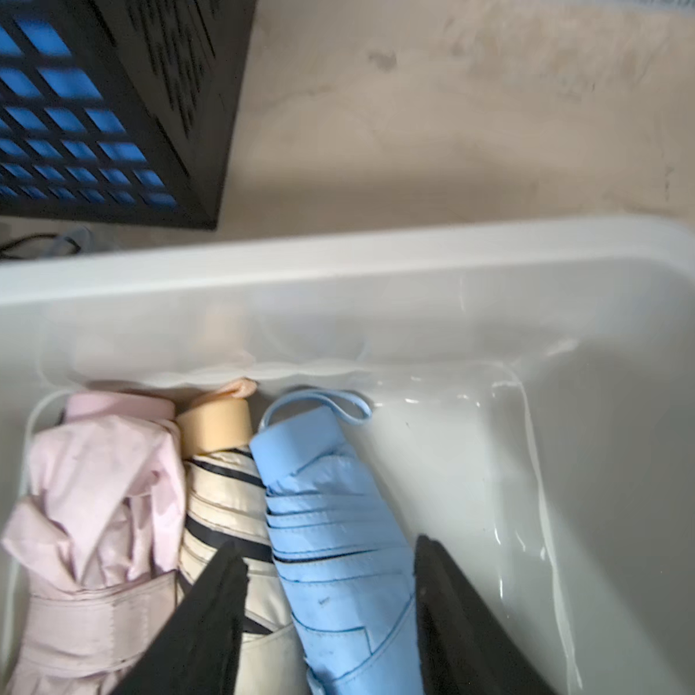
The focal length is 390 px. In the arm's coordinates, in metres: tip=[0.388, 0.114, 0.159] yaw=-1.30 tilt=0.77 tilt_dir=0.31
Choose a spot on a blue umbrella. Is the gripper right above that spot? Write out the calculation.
Blue umbrella: pixel (334, 530)
Spot straight below the gripper: (339, 525)
Error right in the picture ≈ -0.003 m
Error up in the picture ≈ -0.002 m
Picture right, in the arm's axes = (cos(yaw), sin(yaw)) = (cos(-1.30), sin(-1.30)) = (0.267, -0.964)
Picture up, in the arm's axes = (-sin(yaw), cos(yaw)) = (0.964, 0.267)
Move = error right × picture right + error up × picture up = -0.003 × (0.267, -0.964) + (-0.002) × (0.964, 0.267) = (-0.003, 0.002) m
Target = tip + move = (0.388, 0.114) + (-0.003, 0.002) = (0.385, 0.116) m
Distance to move = √((-0.003)² + 0.002²) = 0.004 m
Lined up (within 0.02 m)? 0.004 < 0.02, so yes
